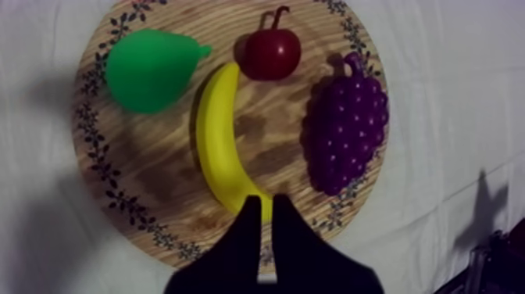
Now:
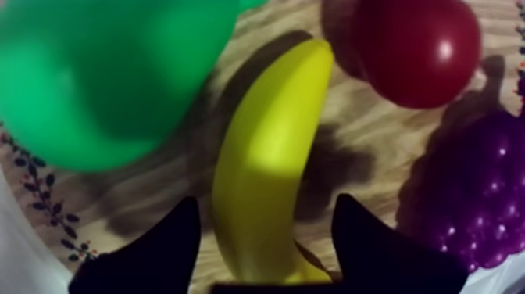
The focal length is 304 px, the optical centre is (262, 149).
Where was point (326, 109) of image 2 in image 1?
[244, 96]
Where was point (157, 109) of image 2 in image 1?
[177, 78]
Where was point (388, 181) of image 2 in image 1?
[289, 132]
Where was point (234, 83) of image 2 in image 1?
[200, 89]
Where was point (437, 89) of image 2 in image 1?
[278, 63]
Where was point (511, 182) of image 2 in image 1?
[350, 103]
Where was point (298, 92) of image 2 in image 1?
[225, 78]
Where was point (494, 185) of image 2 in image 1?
[340, 108]
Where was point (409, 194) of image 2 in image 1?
[305, 140]
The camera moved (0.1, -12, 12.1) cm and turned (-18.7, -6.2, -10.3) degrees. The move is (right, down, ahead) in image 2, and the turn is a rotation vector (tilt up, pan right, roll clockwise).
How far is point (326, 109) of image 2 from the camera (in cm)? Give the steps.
Same point in image 1: (244, 96)
Lens distortion: small
With the camera's turn undone = (244, 96) rotated by (18.7, 6.2, 10.3) degrees = (298, -16)
Shift in y = -16 - 109 = -125 px
Pixels from centre = -16 - 149 = -165 px
Depth = (focal length * move down - pixels from centre * move ahead) / shift = (304 * (-12) - (-165) * 12.1) / (-125) = (-3648 - (-1996.5)) / (-125) = -1651.5 / (-125) = 13.2 cm
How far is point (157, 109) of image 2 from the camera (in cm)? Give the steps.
Same point in image 1: (177, 78)
Lens distortion: too large to triangulate
Depth ~ 7.2 cm
